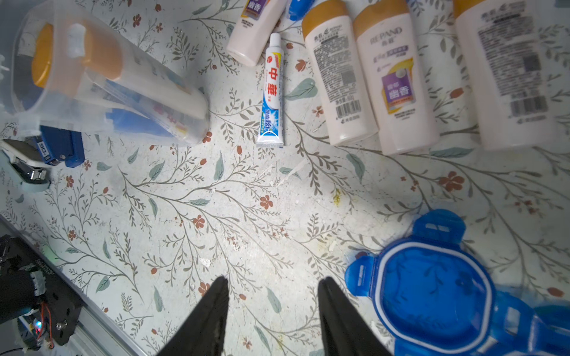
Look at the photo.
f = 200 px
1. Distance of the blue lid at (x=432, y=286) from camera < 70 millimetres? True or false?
False
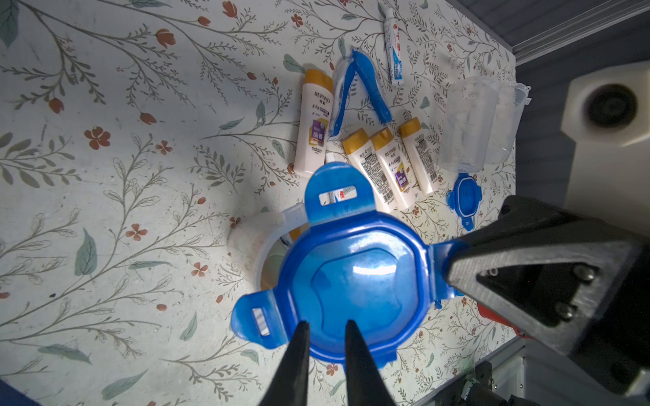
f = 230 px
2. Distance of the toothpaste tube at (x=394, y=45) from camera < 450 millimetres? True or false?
True
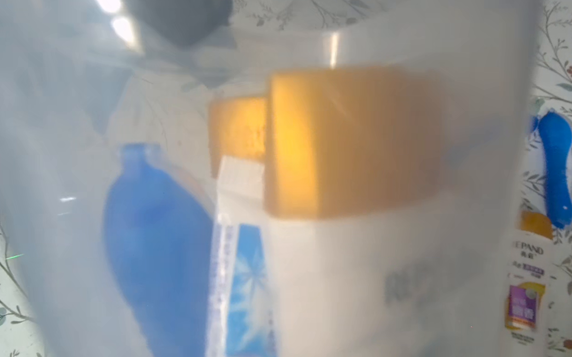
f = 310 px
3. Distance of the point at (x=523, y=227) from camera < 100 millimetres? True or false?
False
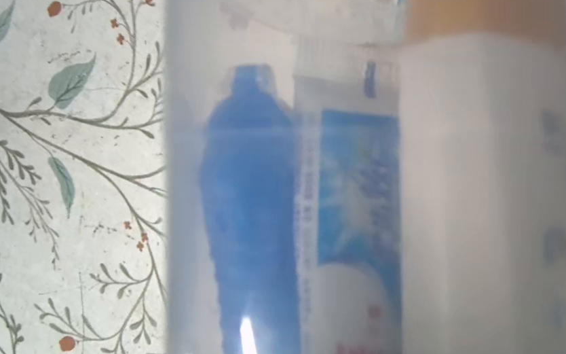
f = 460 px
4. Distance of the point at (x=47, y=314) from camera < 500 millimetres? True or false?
True
